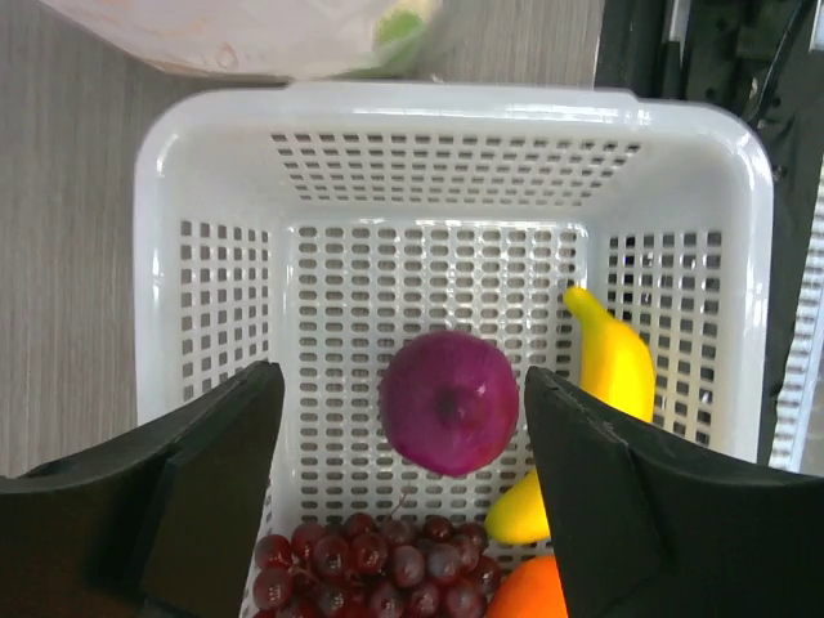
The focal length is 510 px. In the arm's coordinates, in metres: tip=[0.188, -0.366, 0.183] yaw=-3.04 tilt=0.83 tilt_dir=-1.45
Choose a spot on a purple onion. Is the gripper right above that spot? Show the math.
Purple onion: pixel (447, 398)
Spot straight below the gripper: (407, 329)
Offset right in the image: about 0.021 m
Offset up in the image: about -0.029 m
Image right, in the arm's axes = (cos(yaw), sin(yaw)) = (cos(-3.04), sin(-3.04)) = (-0.995, -0.101)
Image up, in the arm's axes = (-sin(yaw), cos(yaw)) = (0.101, -0.995)
Move = offset right * image right + offset up * image up = 0.021 * (-0.995, -0.101) + (-0.029) * (0.101, -0.995) = (-0.024, 0.027) m
Target = tip + move = (0.188, -0.366) + (-0.024, 0.027) = (0.164, -0.339) m
Distance to move = sqrt((-0.024)^2 + 0.027^2) = 0.036 m
Lined up (within 0.02 m)? 0.036 >= 0.02, so no
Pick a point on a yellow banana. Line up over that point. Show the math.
Yellow banana: pixel (616, 366)
Spot straight below the gripper: (407, 329)
Offset right in the image: about 0.105 m
Offset up in the image: about -0.013 m
Image right, in the arm's axes = (cos(yaw), sin(yaw)) = (cos(-3.04), sin(-3.04)) = (-0.995, -0.101)
Image up, in the arm's axes = (-sin(yaw), cos(yaw)) = (0.101, -0.995)
Move = offset right * image right + offset up * image up = 0.105 * (-0.995, -0.101) + (-0.013) * (0.101, -0.995) = (-0.106, 0.002) m
Target = tip + move = (0.188, -0.366) + (-0.106, 0.002) = (0.082, -0.364) m
Distance to move = sqrt((-0.106)^2 + 0.002^2) = 0.106 m
Lined up already (within 0.02 m)? 0.106 >= 0.02, so no
